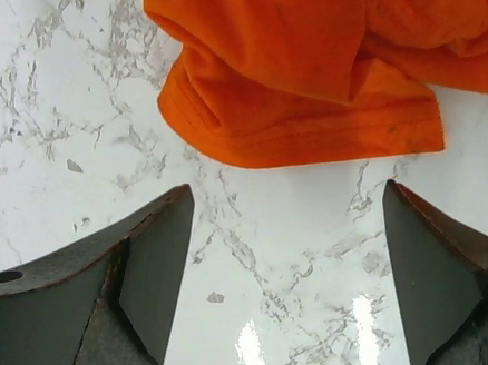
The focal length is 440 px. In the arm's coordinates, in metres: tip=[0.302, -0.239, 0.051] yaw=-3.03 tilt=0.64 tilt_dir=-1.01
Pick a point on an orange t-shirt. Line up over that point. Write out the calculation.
Orange t-shirt: pixel (295, 6)
Spot straight below the gripper: (311, 163)
Offset right in the picture: about 0.001 m
Offset up in the picture: about 0.062 m
Picture right, in the arm's axes = (cos(yaw), sin(yaw)) = (cos(-3.03), sin(-3.03)) = (-0.994, -0.111)
Picture up, in the arm's axes = (-sin(yaw), cos(yaw)) = (0.111, -0.994)
Move = offset right * picture right + offset up * picture up = 0.001 * (-0.994, -0.111) + 0.062 * (0.111, -0.994) = (0.006, -0.062) m
New position = tip + move = (0.302, -0.239) + (0.006, -0.062) = (0.308, -0.301) m
Length of the move = sqrt(0.006^2 + (-0.062)^2) = 0.062 m
Lined up to begin with (within 0.02 m)? 0.062 >= 0.02, so no
